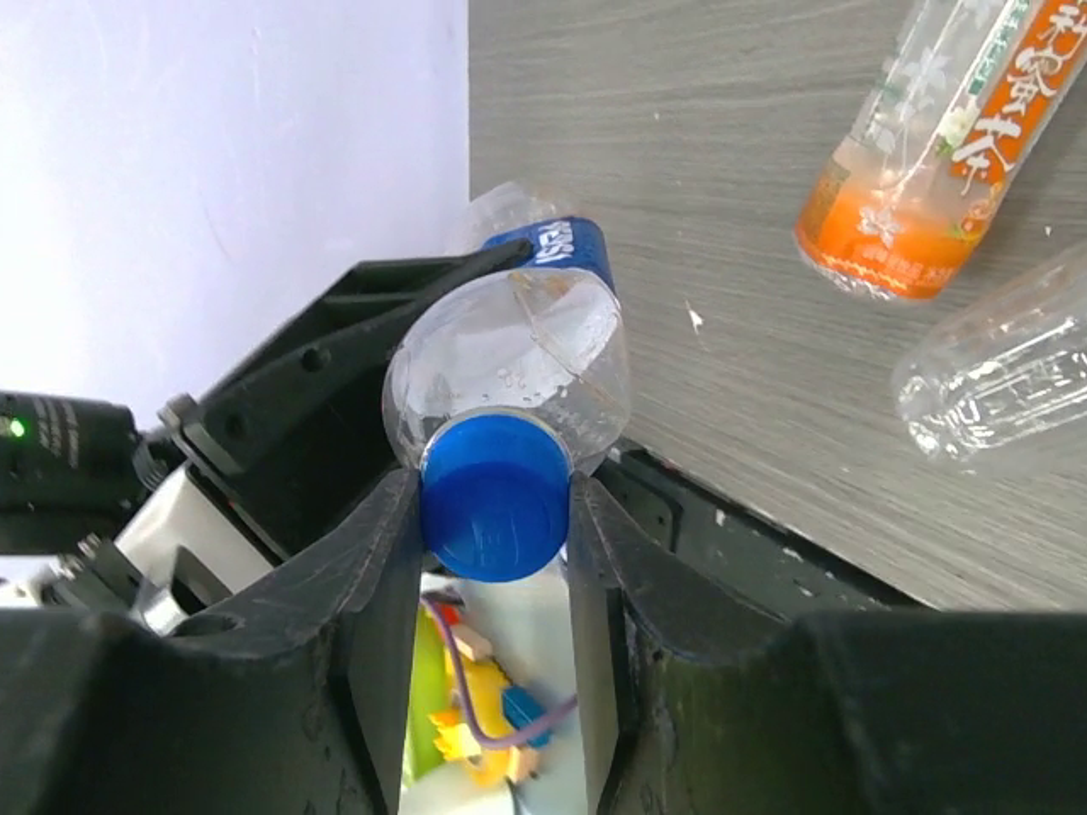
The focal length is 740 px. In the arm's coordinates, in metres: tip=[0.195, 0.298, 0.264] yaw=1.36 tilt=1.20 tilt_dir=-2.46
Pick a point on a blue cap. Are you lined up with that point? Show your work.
Blue cap: at (498, 466)
Where the gripper would land, going straight down: (1034, 398)
Offset right in the image ~ 0.009 m (measured parallel to the ground, though from here the point appears left of the landing spot)
Offset up in the image ~ 0.009 m (measured parallel to the ground, though from here the point appears below the landing spot)
Image right, in the arm's axes = (cos(yaw), sin(yaw)) = (cos(1.36), sin(1.36)) = (0.209, 0.978)
Image up, in the arm's axes = (-sin(yaw), cos(yaw)) = (-0.978, 0.209)
Move = offset right * image right + offset up * image up = 0.009 * (0.209, 0.978) + 0.009 * (-0.978, 0.209) = (-0.007, 0.011) m
Target = tip + move = (0.195, 0.298) + (-0.007, 0.011) = (0.188, 0.309) m
Length of the move = sqrt((-0.007)**2 + 0.011**2) = 0.013 m
Lined up (within 0.02 m)? 0.013 < 0.02, so yes
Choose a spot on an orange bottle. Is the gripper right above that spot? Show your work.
Orange bottle: at (989, 60)
Where the gripper would land, going straight down: (1034, 398)
Offset right in the image ~ -0.029 m
Offset up in the image ~ 0.104 m
Image right, in the arm's axes = (cos(yaw), sin(yaw)) = (cos(1.36), sin(1.36)) = (0.209, 0.978)
Image up, in the arm's axes = (-sin(yaw), cos(yaw)) = (-0.978, 0.209)
Move = offset right * image right + offset up * image up = -0.029 * (0.209, 0.978) + 0.104 * (-0.978, 0.209) = (-0.108, -0.007) m
Target = tip + move = (0.195, 0.298) + (-0.108, -0.007) = (0.087, 0.291) m
Length of the move = sqrt((-0.108)**2 + (-0.007)**2) = 0.108 m
Lined up (within 0.02 m)? 0.108 >= 0.02, so no
